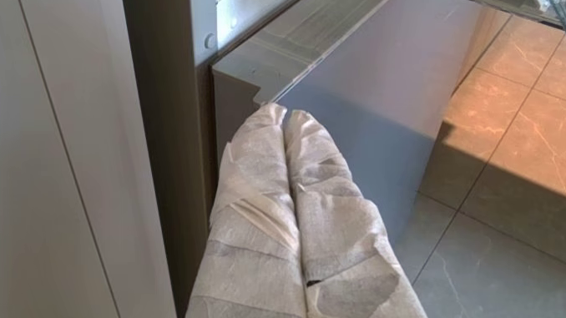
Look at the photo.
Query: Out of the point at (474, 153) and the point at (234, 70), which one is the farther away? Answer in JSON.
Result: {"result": "point at (474, 153)"}
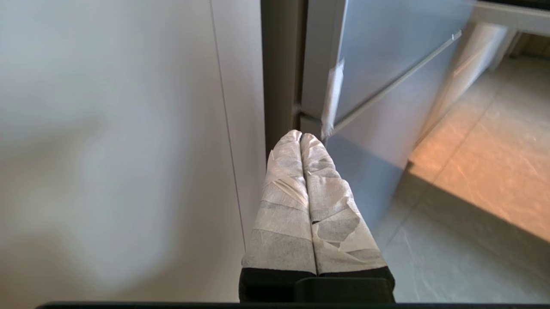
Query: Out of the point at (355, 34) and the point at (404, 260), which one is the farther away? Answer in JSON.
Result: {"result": "point at (404, 260)"}
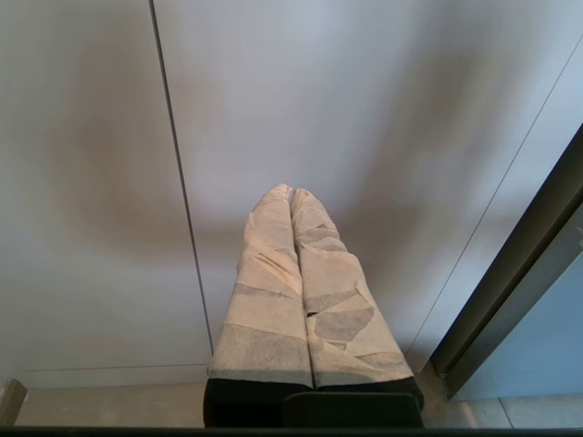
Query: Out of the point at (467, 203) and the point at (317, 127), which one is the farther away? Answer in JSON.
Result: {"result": "point at (467, 203)"}
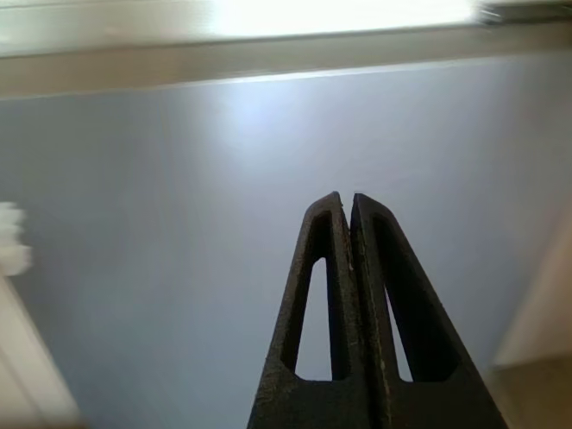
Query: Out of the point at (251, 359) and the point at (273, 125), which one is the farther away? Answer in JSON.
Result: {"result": "point at (251, 359)"}
